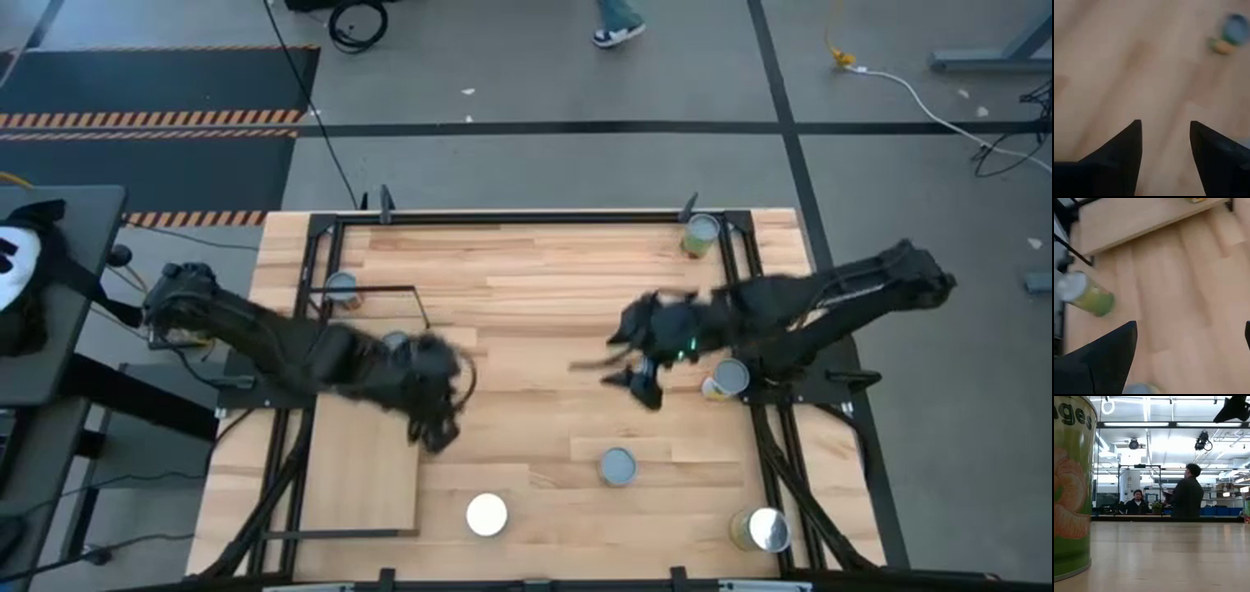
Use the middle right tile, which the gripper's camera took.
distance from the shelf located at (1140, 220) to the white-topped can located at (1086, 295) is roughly 23.4 cm
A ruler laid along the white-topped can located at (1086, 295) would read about 11.9 cm.
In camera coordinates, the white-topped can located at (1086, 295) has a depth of 34.3 cm.
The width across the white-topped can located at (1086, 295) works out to 6.2 cm.
